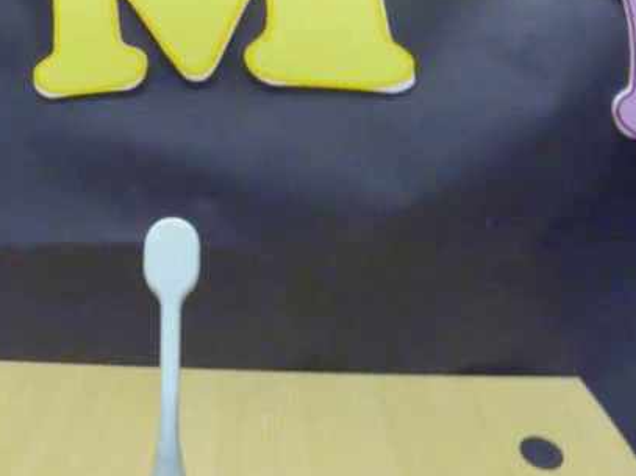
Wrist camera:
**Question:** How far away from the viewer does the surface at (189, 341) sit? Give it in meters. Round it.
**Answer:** 0.54 m

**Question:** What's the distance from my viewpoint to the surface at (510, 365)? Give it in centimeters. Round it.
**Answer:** 59 cm

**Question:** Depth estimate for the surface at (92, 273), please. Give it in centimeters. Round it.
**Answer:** 50 cm

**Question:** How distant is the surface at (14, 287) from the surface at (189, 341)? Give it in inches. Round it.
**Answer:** 8 in

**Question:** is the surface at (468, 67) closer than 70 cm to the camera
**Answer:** Yes

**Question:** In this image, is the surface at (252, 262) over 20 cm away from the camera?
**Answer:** Yes

